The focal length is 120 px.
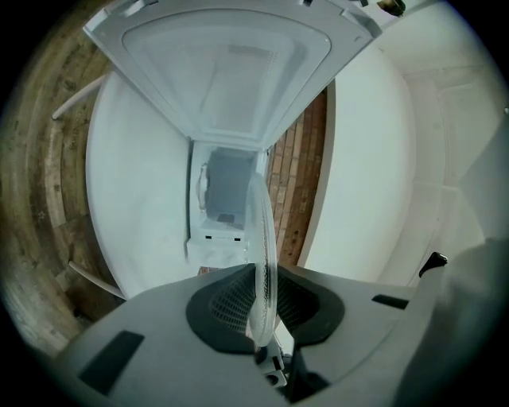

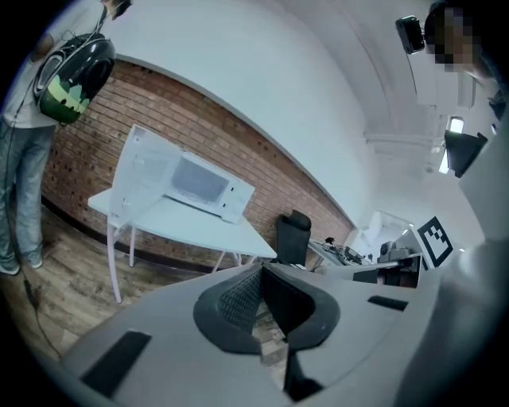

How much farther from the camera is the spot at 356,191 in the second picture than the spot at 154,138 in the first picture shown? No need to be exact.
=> 61 in
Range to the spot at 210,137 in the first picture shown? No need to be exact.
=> 13 in
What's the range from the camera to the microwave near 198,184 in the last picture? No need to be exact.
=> 23 in
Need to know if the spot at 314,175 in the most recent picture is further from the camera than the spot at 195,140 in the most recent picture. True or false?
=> true
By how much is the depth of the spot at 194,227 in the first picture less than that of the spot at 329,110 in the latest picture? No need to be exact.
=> 25 in
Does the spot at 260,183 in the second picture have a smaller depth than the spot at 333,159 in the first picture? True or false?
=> false
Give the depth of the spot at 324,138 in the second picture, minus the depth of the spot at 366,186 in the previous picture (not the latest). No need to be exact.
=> 15 in
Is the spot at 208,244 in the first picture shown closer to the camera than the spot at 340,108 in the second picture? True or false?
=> true
